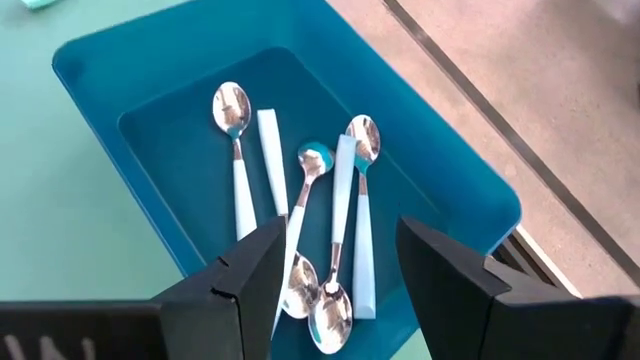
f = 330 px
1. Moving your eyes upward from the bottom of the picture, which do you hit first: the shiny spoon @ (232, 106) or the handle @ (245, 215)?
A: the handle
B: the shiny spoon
A
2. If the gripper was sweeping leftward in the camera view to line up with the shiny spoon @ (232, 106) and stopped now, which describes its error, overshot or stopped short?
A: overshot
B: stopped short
B
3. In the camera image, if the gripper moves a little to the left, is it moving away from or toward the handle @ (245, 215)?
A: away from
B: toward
B
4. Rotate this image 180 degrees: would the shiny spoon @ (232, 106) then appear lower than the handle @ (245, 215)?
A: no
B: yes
B
